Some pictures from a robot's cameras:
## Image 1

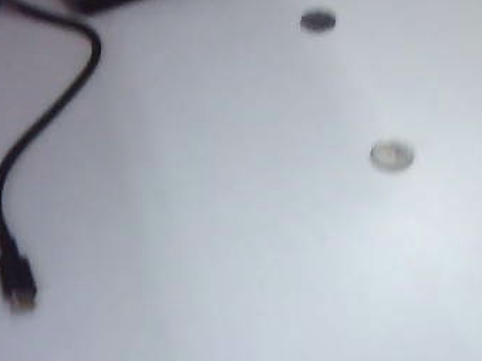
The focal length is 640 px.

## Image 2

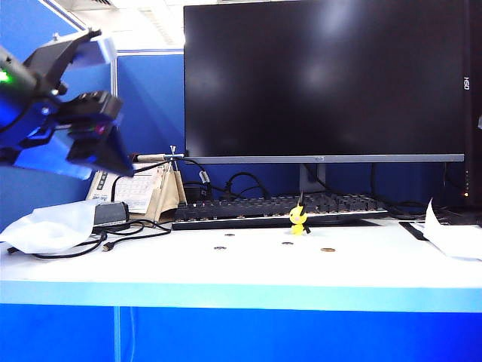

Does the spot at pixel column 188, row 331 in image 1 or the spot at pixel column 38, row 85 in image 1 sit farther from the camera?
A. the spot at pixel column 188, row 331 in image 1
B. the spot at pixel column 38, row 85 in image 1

B

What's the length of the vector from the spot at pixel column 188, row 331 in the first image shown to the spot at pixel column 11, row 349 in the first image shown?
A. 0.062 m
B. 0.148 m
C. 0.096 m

A

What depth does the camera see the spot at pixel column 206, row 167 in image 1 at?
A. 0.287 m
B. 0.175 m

A

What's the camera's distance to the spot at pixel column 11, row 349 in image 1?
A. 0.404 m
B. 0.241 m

B

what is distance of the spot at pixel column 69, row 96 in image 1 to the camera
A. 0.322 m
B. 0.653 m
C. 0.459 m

A

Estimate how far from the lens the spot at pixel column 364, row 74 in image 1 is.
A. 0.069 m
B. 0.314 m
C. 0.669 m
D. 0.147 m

B

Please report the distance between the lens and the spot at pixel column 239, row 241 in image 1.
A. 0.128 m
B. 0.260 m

B

